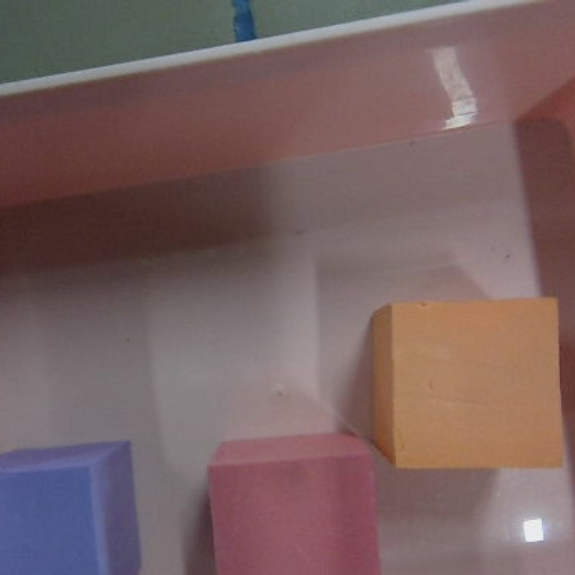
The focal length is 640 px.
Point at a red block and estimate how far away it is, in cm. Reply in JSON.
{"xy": [295, 526], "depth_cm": 24.1}
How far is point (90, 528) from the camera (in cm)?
24.9
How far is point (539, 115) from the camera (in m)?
0.294
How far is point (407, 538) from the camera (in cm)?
29.5
